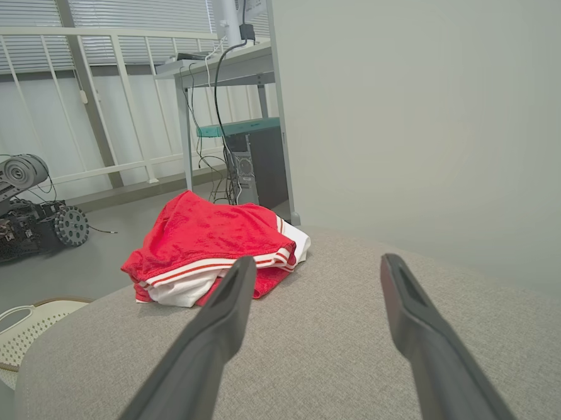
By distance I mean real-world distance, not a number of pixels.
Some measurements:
Question: What is the Euclidean distance between pixel (x=351, y=192) and pixel (x=116, y=135)?
Answer: approx. 1.928 metres

Question: When you look at this picture and think about how far things are from the camera, which would you say is nearer, pixel (x=116, y=135) or pixel (x=12, y=115)?
Answer: pixel (x=12, y=115)

Question: Find the distance between pixel (x=103, y=368) and the camera.
Answer: approx. 0.307 metres

Question: So how much further back is pixel (x=351, y=192) than pixel (x=387, y=100), then?
Answer: approx. 0.146 metres

Question: Find the distance between pixel (x=12, y=115) and pixel (x=387, y=100).
Answer: approx. 2.120 metres

